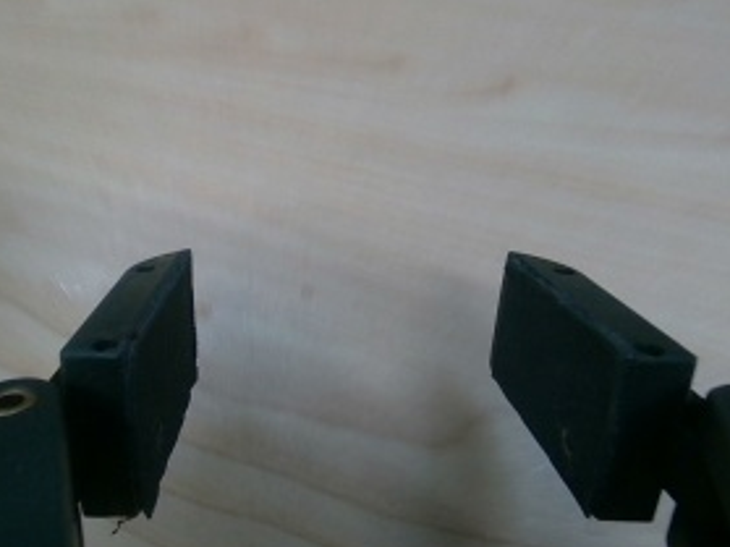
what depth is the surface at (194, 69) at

~17.4 cm

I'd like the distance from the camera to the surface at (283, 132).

~16.0 cm

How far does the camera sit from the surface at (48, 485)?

~5.0 cm

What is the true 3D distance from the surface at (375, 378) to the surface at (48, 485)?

~7.9 cm

